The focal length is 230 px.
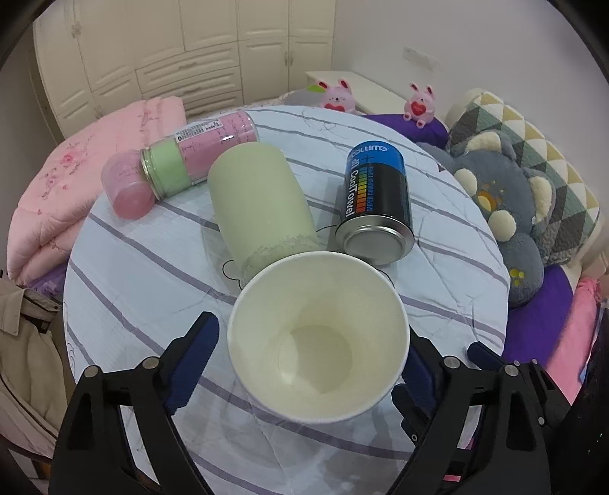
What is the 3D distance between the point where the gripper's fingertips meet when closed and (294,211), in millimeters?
69

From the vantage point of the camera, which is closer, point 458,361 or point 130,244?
point 458,361

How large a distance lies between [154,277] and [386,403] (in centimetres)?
21.8

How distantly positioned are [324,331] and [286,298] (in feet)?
0.12

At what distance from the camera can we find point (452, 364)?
0.215 ft

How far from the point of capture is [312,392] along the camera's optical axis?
0.11m

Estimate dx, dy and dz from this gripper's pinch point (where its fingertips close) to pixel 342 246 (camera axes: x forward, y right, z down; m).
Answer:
(0.054, 0.035, -0.038)

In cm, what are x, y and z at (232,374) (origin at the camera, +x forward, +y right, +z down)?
(14.5, -4.7, 8.7)

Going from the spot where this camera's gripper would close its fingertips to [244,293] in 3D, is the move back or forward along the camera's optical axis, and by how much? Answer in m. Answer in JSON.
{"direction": "back", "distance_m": 0.037}

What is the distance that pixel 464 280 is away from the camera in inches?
7.38

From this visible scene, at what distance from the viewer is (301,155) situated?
0.28 meters

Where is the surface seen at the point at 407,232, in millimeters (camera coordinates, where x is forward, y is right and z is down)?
(160, 80, -13)

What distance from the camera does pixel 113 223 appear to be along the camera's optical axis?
219 millimetres

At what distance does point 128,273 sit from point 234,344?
0.17 metres

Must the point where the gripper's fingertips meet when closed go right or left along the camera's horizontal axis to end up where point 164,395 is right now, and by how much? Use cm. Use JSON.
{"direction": "left", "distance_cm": 4.5}

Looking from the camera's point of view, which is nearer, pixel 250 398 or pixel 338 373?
pixel 338 373

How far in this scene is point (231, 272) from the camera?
0.632ft

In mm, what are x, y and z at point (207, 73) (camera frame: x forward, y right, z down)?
(1268, -676, -1305)

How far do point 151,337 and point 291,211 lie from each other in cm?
15.1

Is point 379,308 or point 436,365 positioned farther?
point 379,308

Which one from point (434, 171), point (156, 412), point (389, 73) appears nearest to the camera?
point (156, 412)

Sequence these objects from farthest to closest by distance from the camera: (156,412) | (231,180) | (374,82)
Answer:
(374,82) → (231,180) → (156,412)

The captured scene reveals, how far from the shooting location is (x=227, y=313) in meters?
0.17

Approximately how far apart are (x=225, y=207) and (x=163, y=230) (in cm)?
10.1

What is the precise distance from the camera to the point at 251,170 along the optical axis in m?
0.17

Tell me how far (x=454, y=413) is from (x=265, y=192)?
161 millimetres

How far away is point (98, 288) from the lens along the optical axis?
17.3cm
